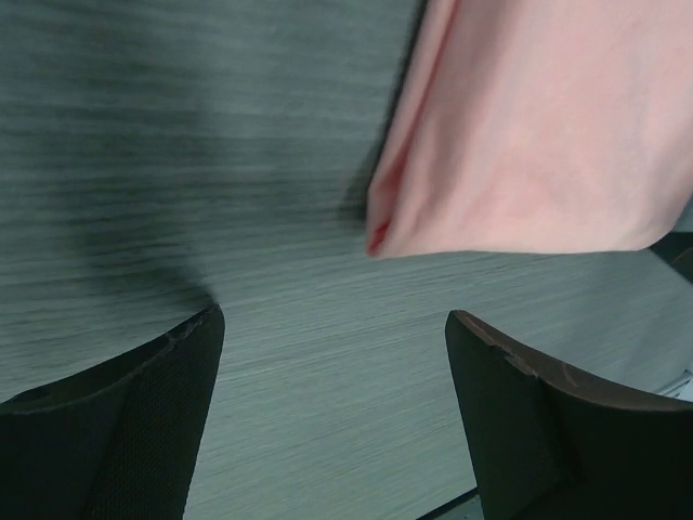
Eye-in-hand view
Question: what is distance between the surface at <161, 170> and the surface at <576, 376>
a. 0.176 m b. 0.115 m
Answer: b

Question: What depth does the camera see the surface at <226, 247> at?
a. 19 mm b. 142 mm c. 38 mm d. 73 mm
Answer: b

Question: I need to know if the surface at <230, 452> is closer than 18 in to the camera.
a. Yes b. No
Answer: a

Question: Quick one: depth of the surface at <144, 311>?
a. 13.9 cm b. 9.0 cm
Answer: a

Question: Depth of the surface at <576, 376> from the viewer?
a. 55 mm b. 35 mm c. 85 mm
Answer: c

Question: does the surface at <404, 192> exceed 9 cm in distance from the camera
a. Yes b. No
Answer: a

